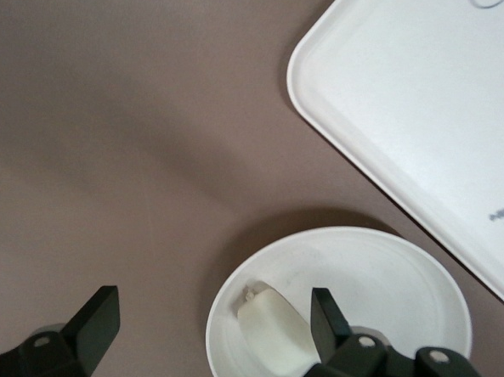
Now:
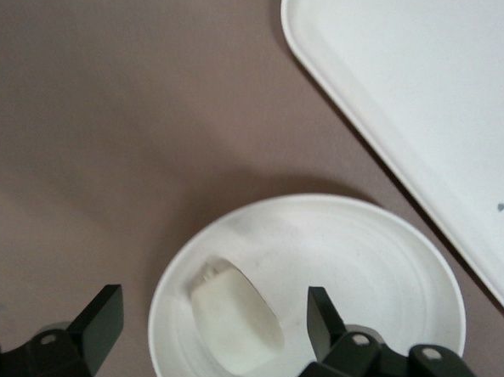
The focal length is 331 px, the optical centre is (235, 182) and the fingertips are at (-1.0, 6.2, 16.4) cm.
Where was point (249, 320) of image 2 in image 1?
[287, 329]
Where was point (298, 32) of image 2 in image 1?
[302, 94]
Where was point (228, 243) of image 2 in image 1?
[263, 268]
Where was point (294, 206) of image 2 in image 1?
[315, 235]
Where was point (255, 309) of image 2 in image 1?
[290, 320]
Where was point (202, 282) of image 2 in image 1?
[245, 301]
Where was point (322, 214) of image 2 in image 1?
[339, 239]
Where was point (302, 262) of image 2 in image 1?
[326, 278]
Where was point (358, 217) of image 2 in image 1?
[368, 239]
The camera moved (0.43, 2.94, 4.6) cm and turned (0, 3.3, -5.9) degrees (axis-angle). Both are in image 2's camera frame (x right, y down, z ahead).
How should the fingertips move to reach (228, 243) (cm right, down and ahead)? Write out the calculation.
Same point in image 1: (263, 268)
Lens distortion: small
Corrected for the turn = (263, 268) rotated by (0, -3.3, 5.9) degrees = (235, 269)
Parallax in y = 269 - 243 = 26 px
Pixels from centre = 269 - 182 = 87 px
Depth = (focal length × move down - pixels from centre × move ahead) / parallax = (331 × 2.94 - 87 × 4.6) / 26 = (973.14 - 400.2) / 26 = 572.94 / 26 = 22.0 cm
Right of the camera = (x - centre x) × depth / focal length = (228 - 235) × 22.0 / 331 = -0.5 cm
Down from the camera = (y - centre y) × depth / focal length = (243 - 182) × 22.0 / 331 = 4.1 cm
From the fingertips = (right, down, depth) - fingertips = (-0.5, 4.1, 22.0) - (-1.0, 6.2, 16.4) = (0.5, -2.1, 5.6) cm
Between the fingers? no
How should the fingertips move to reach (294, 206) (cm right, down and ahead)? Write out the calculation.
Same point in image 1: (315, 235)
Lens distortion: small
Corrected for the turn = (315, 235) rotated by (0, -3.3, 5.9) degrees = (289, 241)
Parallax in y = 241 - 206 = 35 px
Pixels from centre = 241 - 182 = 59 px
Depth = (focal length × move down - pixels from centre × move ahead) / parallax = (331 × 2.94 - 59 × 4.6) / 35 = (973.14 - 271.4) / 35 = 701.74 / 35 = 20.0 cm
Right of the camera = (x - centre x) × depth / focal length = (294 - 235) × 20.0 / 331 = 3.6 cm
Down from the camera = (y - centre y) × depth / focal length = (206 - 182) × 20.0 / 331 = 1.5 cm
From the fingertips = (right, down, depth) - fingertips = (3.6, 1.5, 20.0) - (-1.0, 6.2, 16.4) = (4.6, -4.7, 3.6) cm
Between the fingers? no
